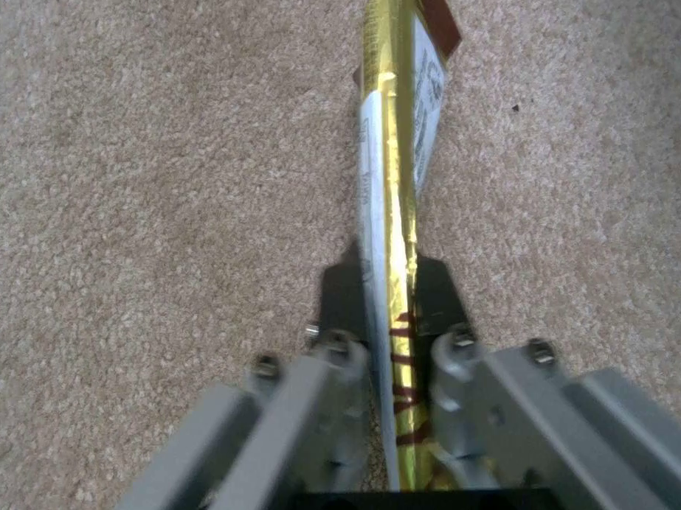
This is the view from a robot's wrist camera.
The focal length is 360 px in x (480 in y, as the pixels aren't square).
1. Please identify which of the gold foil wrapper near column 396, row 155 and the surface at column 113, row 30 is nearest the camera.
Looks like the gold foil wrapper near column 396, row 155.
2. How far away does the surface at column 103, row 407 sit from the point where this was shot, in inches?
It's about 5.0in away.
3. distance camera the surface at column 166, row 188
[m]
Roughly 0.139m from the viewpoint.
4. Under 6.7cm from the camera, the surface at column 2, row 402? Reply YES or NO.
NO
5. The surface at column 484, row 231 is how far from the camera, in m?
Looks like 0.141m.
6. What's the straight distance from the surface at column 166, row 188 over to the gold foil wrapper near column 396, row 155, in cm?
8.9cm
